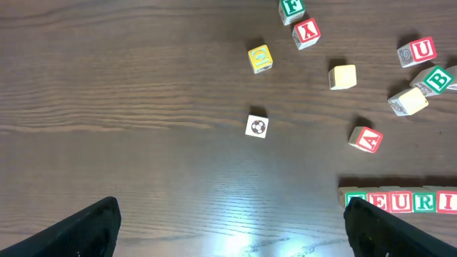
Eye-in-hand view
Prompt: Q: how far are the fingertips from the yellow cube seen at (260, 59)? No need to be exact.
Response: Roughly 12 inches.

